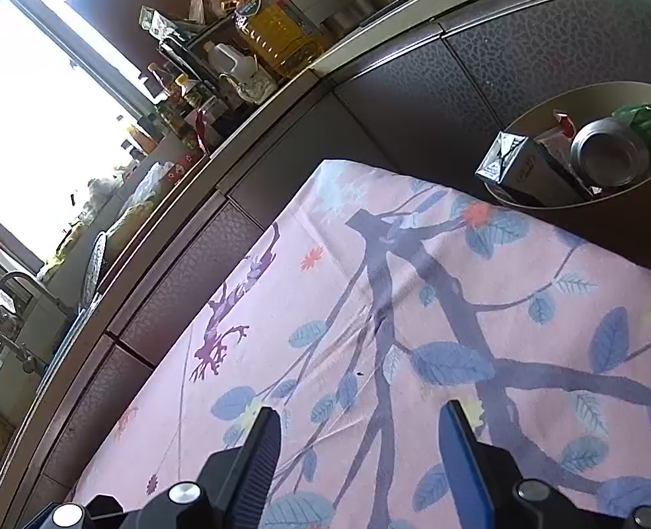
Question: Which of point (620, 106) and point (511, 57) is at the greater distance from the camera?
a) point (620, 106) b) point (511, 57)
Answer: b

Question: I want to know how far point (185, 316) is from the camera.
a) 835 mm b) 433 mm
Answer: a

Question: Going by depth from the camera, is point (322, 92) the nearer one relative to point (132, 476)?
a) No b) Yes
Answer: a

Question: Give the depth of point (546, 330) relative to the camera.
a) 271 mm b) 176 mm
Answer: b

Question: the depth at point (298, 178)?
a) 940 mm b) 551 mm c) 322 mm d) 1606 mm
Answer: a

